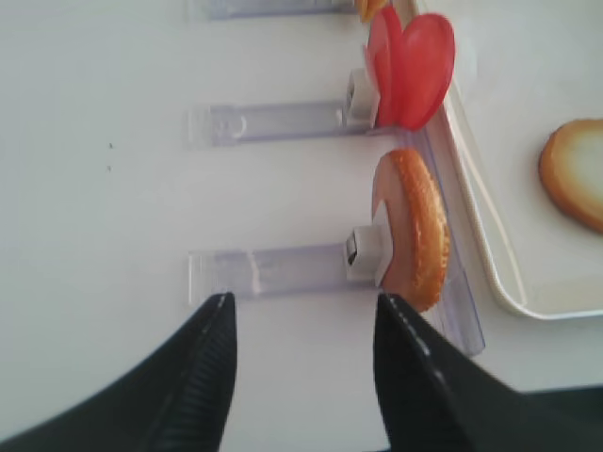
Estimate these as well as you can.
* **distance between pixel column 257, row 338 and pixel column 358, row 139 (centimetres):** 17.4
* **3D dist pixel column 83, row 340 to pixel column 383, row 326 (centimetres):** 25.5
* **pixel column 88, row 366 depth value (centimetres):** 29.0
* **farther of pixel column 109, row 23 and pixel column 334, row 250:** pixel column 109, row 23
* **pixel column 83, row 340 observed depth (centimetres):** 29.7
